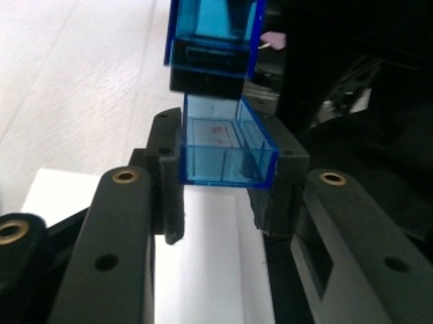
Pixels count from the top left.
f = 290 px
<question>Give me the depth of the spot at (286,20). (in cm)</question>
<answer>It's 32.3 cm away.</answer>
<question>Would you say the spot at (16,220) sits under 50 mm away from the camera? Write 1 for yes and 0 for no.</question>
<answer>0</answer>
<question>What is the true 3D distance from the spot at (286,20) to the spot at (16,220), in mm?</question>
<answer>My estimate is 332 mm.</answer>
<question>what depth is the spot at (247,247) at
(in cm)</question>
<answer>Somewhere near 21.2 cm.</answer>
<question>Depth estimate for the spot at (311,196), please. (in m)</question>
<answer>0.080 m, roughly.</answer>
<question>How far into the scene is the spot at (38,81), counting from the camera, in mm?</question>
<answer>The depth is 250 mm.</answer>
